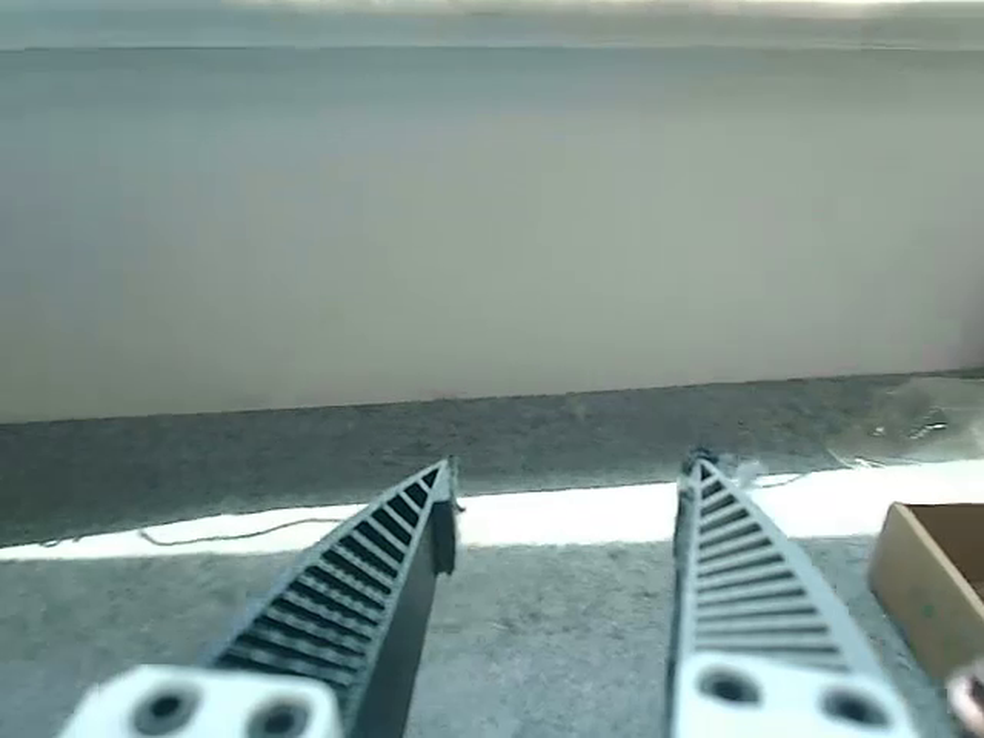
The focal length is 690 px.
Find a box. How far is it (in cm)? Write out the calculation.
Position in the image: (937, 580)
Edge pixels: (926, 505), (926, 671)
Span in pixels = 671 - 505 = 166 px
Physical span: about 7.4 cm
Distance = focal length * physical span / span in pixels = 690 * 7.4 / 166 = 30.8 cm
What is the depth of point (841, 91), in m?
0.46
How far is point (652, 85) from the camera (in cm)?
44.1
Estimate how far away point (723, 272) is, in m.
0.50
